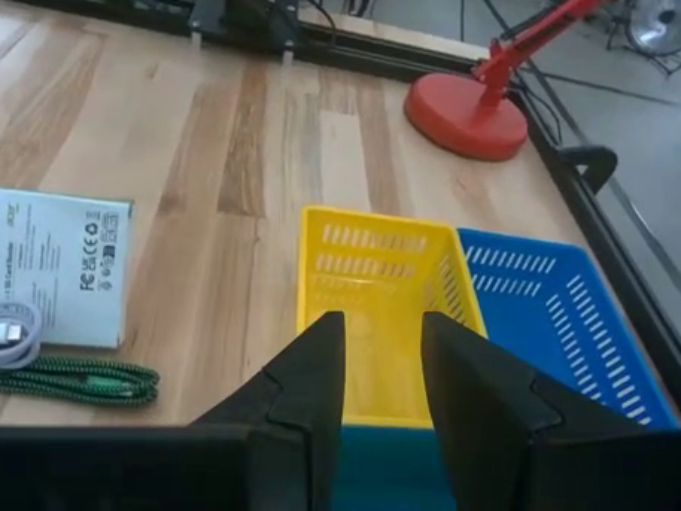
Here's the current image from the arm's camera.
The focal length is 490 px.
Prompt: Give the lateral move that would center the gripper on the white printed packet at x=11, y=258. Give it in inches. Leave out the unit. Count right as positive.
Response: -7.3

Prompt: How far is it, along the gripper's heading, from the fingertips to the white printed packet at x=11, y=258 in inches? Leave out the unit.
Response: 5.6

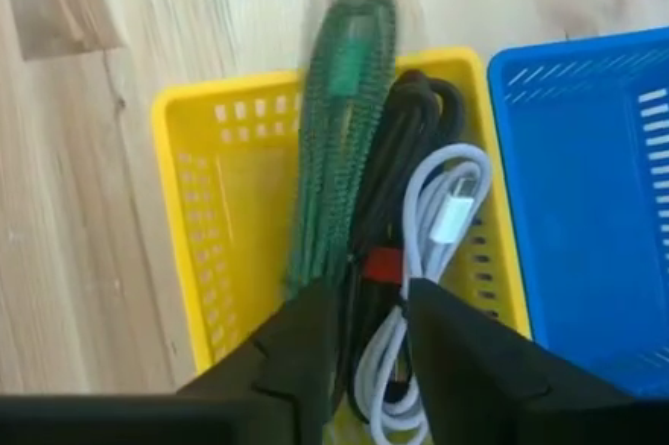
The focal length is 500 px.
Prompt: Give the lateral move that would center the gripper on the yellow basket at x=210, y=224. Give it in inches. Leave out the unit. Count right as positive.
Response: -2.1

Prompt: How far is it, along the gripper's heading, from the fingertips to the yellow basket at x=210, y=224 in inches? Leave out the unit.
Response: 2.9

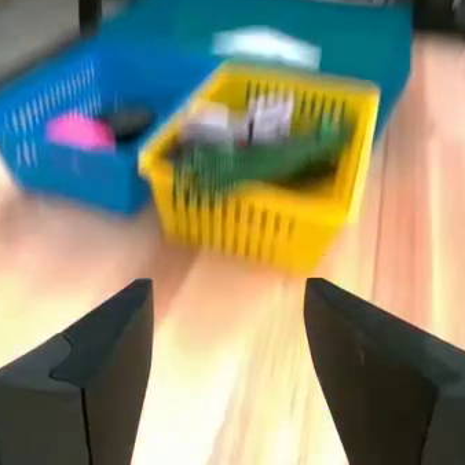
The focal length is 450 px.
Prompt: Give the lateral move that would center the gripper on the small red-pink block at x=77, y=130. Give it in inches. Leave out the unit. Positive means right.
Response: -3.5

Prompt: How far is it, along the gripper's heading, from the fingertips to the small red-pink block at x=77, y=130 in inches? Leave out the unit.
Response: 8.3

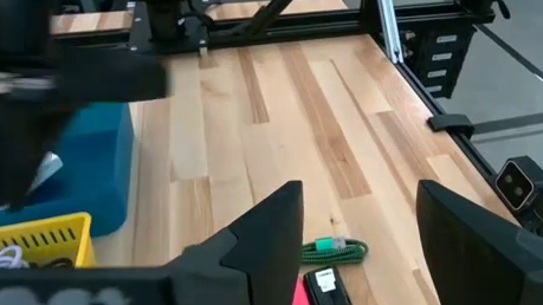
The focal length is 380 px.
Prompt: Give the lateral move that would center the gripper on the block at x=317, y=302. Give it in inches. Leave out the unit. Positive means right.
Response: -0.8

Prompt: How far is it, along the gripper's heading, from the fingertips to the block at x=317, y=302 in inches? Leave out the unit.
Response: 5.9

